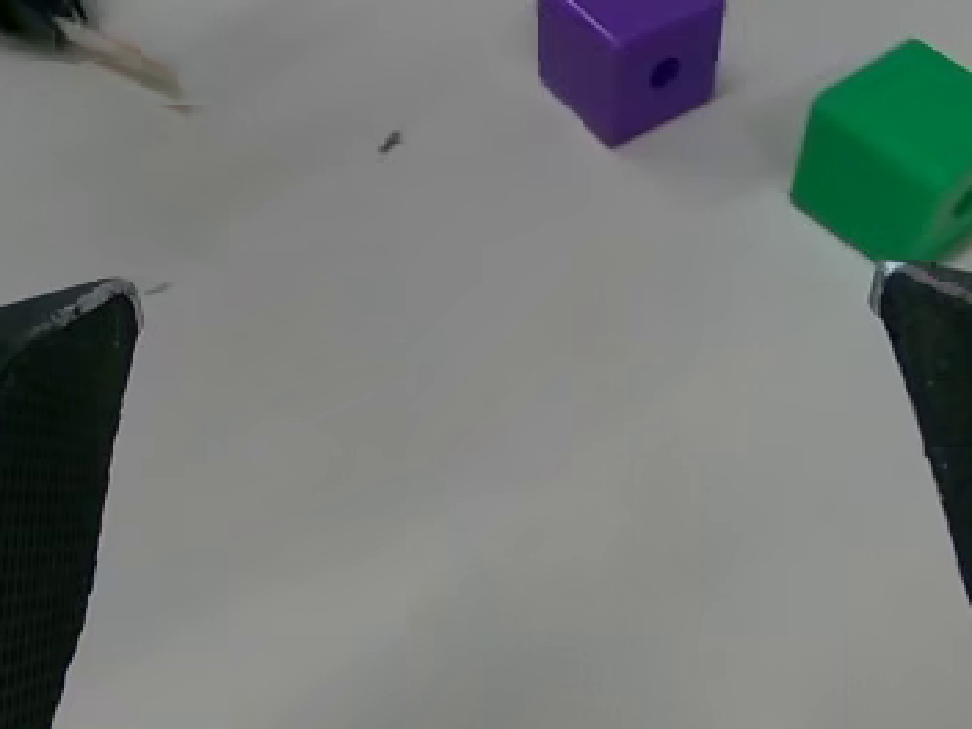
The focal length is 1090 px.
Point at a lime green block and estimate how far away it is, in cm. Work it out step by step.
Location: (912, 147)
Edge pixels: (851, 244), (959, 68)
Span in the image = √((959 − 851)² + (244 − 68)²) = 206 px
True span ≈ 3.6 cm
Distance = focal length × true span / span in the image = 1090 × 3.6 / 206 = 19.0 cm
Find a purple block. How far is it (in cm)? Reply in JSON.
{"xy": [630, 23], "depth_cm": 21.1}
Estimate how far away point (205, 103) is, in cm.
25.5
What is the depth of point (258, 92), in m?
0.26
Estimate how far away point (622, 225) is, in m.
0.22
